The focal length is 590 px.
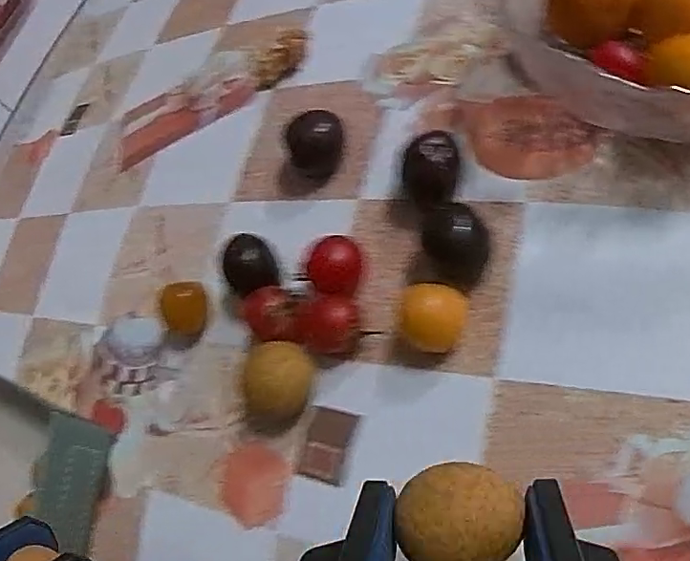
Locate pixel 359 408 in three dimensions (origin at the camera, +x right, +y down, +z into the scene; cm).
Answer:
(0.5, 4.3, 19.4)

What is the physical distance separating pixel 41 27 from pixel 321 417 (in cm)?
206.0

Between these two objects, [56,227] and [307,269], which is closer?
[307,269]

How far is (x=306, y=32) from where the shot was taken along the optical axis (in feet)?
0.967

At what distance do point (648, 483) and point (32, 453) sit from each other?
27.6 centimetres

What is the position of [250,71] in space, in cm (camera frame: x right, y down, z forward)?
(-5.3, -11.2, 30.1)

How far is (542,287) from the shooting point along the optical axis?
18.3cm

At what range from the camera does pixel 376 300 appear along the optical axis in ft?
0.684

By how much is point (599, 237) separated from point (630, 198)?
0.061 feet

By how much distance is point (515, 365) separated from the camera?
0.579ft

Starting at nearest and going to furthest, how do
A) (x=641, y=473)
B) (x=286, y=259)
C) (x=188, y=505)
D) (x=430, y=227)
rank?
(x=641, y=473)
(x=430, y=227)
(x=188, y=505)
(x=286, y=259)

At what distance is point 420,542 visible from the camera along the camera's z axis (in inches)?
4.11

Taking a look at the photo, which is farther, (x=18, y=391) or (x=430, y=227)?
(x=18, y=391)

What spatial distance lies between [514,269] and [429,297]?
0.110ft

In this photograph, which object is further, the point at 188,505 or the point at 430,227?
the point at 188,505

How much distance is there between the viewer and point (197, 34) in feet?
1.134

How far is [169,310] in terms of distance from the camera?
8.99 inches

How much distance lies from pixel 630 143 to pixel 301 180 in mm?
133

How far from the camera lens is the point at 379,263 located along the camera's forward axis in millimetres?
214

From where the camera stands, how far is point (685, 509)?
0.135 m

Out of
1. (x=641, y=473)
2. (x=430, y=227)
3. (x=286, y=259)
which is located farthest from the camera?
(x=286, y=259)

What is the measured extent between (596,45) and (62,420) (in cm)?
25.2

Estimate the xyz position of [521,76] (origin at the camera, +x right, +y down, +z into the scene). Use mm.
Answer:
(68, -85, 223)
